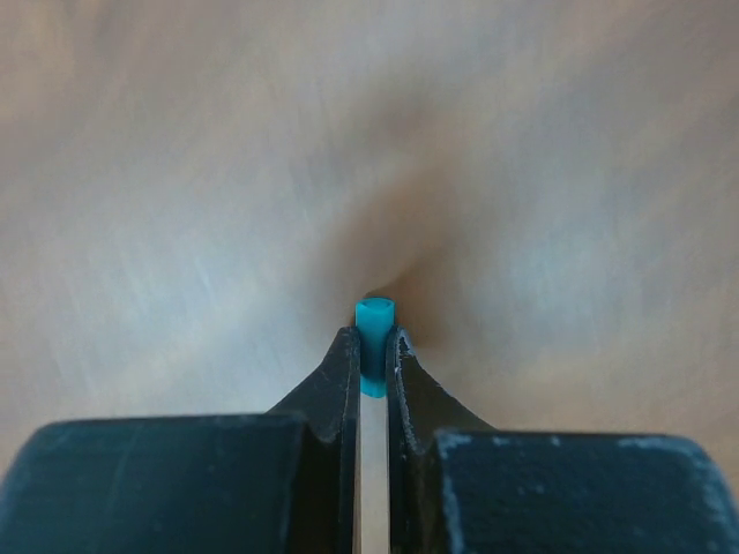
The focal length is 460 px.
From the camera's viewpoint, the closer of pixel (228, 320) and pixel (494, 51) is pixel (494, 51).
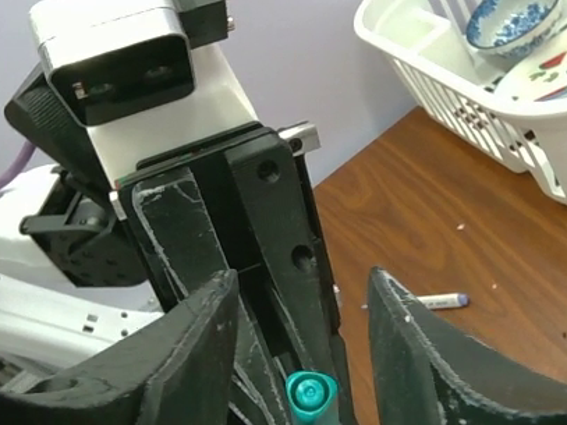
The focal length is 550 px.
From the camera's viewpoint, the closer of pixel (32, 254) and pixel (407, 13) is pixel (32, 254).
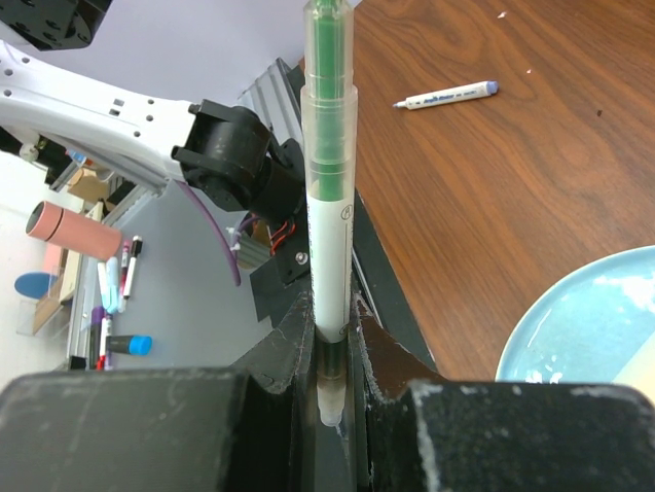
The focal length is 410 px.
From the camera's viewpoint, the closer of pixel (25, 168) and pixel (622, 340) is pixel (622, 340).
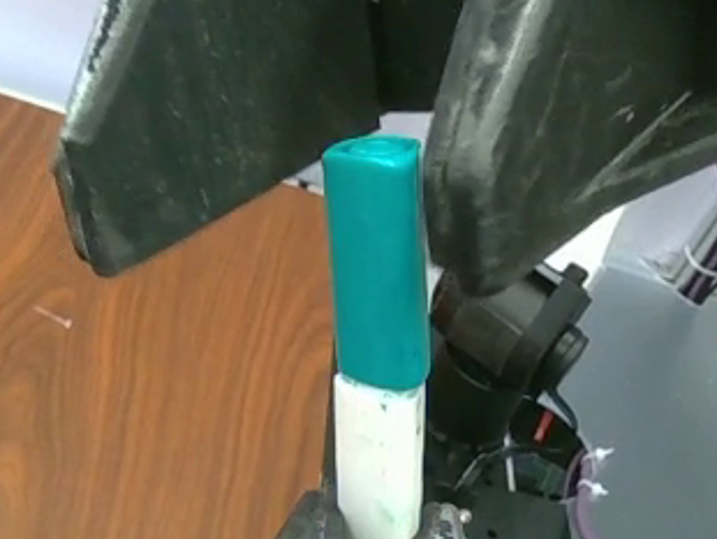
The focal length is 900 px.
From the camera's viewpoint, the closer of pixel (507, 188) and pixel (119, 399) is pixel (507, 188).
